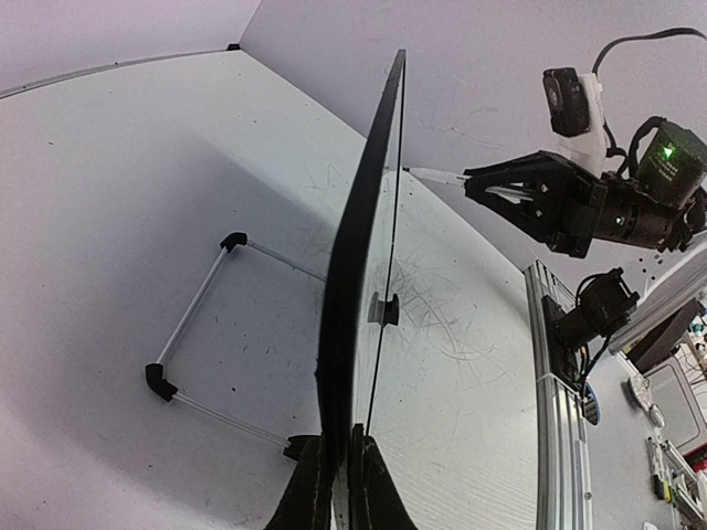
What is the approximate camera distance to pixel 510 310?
54.3cm

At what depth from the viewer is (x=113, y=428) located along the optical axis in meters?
0.175

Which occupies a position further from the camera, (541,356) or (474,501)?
(541,356)

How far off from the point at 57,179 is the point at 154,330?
0.163 m

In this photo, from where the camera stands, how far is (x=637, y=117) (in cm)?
49.5

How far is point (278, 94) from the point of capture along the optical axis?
1.913 feet

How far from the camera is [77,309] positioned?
0.673ft

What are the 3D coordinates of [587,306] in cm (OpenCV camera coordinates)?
(37.7, 7.4, 49.8)

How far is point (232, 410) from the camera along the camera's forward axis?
0.746ft

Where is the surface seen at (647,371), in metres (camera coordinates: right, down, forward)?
(1.092, 0.406, 1.003)

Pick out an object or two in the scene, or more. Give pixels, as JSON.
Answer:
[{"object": "thin wire stand", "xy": [199, 320]}]

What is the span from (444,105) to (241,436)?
0.604 metres

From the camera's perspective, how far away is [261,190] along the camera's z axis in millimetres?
391

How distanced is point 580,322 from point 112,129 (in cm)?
68.5

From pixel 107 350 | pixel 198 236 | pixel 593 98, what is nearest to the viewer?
pixel 107 350

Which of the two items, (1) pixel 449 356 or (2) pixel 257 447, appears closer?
(2) pixel 257 447

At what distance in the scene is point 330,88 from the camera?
2.169 ft

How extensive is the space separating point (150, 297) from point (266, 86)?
0.463 meters
